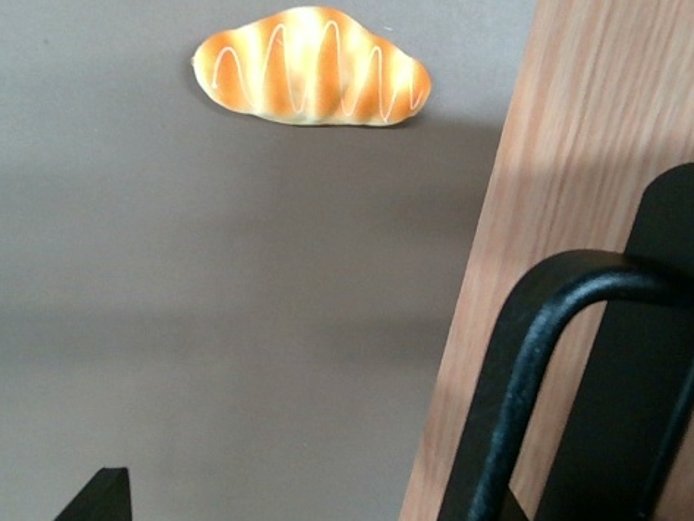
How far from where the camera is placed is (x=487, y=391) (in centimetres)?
11.4

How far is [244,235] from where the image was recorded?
354 mm

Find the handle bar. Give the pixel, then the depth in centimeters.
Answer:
[502, 386], 11.0 centimeters

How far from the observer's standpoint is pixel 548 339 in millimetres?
107

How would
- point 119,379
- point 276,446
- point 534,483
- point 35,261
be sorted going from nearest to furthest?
point 534,483 < point 35,261 < point 119,379 < point 276,446

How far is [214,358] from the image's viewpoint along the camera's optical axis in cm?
37.2

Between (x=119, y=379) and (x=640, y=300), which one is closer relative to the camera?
(x=640, y=300)

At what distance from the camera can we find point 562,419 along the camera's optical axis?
0.151 m

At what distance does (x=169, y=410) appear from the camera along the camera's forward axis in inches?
14.78

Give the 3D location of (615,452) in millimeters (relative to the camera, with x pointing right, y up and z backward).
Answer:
(61, -44, -130)

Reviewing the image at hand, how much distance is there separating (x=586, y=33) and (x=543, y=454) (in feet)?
0.387

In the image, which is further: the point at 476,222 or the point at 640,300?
the point at 476,222

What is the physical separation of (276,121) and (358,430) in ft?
0.732

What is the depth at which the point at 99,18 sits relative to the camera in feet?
1.004

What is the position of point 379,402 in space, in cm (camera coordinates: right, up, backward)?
(2.3, -10.2, -40.6)

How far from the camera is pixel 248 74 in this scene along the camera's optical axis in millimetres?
300

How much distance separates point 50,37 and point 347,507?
0.367 meters

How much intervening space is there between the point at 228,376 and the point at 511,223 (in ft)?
0.826
